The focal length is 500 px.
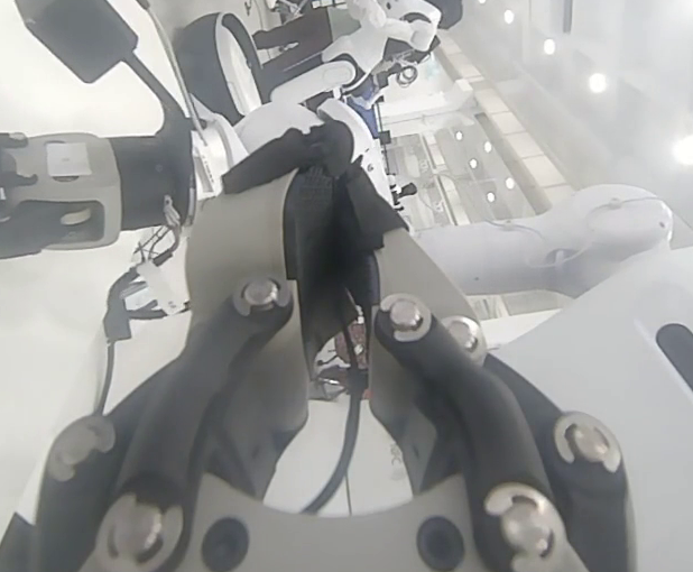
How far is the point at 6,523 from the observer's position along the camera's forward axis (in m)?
0.374

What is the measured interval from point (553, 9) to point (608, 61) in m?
1.003

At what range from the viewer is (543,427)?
0.080 meters

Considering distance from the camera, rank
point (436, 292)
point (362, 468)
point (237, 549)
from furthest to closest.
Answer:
1. point (362, 468)
2. point (436, 292)
3. point (237, 549)

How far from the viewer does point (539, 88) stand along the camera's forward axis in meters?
5.253

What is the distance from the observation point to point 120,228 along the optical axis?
27.2cm

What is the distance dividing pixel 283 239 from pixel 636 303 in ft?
1.298

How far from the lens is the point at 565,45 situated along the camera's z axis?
4.815 metres

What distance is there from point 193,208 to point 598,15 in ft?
17.454

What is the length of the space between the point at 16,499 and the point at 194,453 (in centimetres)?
39.1

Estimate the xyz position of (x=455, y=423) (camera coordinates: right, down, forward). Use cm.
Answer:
(1.6, 1.9, 7.9)

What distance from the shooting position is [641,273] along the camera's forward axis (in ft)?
1.403

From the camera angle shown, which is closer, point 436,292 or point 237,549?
point 237,549

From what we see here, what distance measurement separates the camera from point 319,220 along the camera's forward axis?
118mm

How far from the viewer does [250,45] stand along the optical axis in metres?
2.306

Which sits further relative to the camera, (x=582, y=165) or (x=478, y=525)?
(x=582, y=165)

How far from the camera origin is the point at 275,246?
103 millimetres

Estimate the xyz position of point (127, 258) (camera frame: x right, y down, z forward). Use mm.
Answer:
(-237, -36, 543)

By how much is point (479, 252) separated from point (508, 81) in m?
5.665

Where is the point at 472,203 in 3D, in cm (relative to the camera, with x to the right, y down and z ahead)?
(126.5, -87.1, 492.8)

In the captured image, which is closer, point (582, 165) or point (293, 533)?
point (293, 533)

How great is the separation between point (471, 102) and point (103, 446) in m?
5.896

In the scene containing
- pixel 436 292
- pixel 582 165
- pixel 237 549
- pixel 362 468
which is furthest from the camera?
pixel 582 165
